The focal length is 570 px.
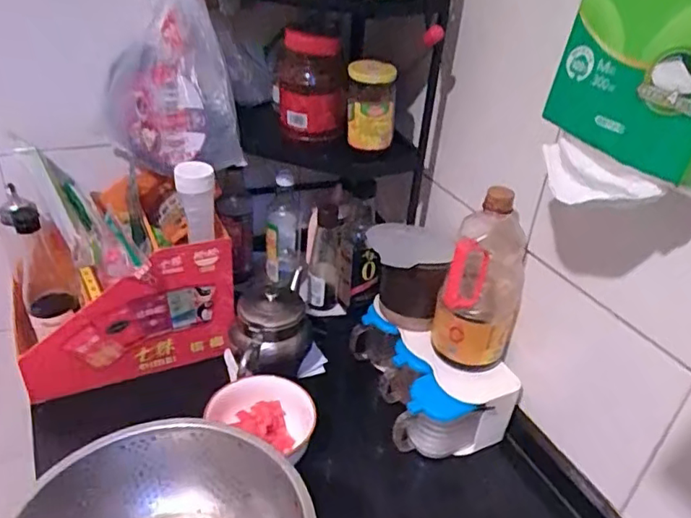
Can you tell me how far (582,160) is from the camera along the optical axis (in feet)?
1.857

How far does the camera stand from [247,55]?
3.414 feet

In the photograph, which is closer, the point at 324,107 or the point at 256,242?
the point at 324,107

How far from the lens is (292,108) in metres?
0.910

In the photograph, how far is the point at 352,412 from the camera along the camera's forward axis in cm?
102.5

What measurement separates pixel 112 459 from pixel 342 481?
0.662 meters

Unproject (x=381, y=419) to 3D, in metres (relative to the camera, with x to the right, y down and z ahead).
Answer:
(0.065, 0.290, 1.036)

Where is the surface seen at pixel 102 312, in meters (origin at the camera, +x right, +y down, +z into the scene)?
(-0.354, 0.077, 0.831)

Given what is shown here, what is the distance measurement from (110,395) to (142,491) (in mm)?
452

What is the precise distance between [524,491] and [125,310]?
625 mm

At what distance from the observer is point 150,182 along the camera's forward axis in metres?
1.021

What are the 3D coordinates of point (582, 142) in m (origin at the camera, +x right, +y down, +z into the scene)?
(0.234, -0.115, 0.564)

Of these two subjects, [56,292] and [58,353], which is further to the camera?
[56,292]

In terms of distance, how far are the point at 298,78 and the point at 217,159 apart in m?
0.187

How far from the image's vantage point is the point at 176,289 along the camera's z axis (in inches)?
34.36

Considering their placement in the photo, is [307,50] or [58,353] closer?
[58,353]

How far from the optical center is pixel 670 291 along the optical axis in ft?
2.077

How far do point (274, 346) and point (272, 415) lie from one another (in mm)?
115

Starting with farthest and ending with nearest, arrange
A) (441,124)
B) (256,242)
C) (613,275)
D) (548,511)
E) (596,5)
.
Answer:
(256,242)
(441,124)
(548,511)
(613,275)
(596,5)

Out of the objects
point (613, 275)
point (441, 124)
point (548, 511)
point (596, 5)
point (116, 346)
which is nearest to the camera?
point (596, 5)

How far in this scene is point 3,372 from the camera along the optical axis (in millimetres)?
1191

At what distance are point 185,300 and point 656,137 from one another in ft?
2.203

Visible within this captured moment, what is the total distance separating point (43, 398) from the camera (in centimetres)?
86.5
